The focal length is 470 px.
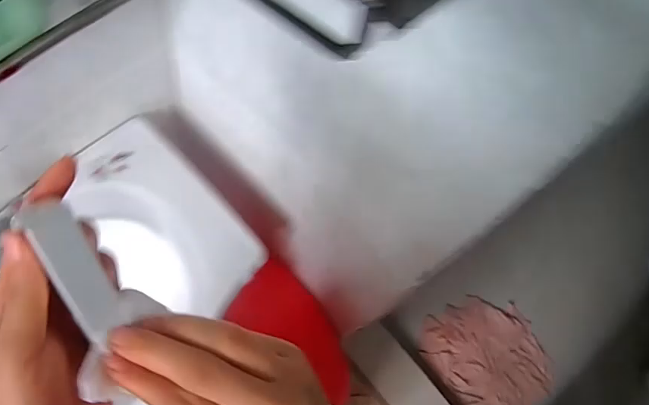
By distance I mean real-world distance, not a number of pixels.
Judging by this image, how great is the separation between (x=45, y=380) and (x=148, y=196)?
21.66 inches

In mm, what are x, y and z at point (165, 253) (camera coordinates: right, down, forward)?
(-237, 76, 666)

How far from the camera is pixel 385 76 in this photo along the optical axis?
38.3 cm

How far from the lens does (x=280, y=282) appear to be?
82.6cm

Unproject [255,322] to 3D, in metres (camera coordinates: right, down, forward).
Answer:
(-0.109, 0.195, 0.733)

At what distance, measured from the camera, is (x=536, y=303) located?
1749mm

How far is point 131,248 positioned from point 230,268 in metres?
0.160

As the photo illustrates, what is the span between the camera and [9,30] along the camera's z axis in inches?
12.94

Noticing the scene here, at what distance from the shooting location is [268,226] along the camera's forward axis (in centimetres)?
85.1

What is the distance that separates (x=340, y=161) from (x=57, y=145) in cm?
44.0

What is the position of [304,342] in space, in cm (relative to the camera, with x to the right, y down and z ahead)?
(-3.1, 25.3, 82.5)

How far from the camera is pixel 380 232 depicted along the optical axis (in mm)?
567

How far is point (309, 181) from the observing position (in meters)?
0.635

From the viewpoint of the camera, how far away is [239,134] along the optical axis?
0.728m

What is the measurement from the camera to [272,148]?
0.672 metres
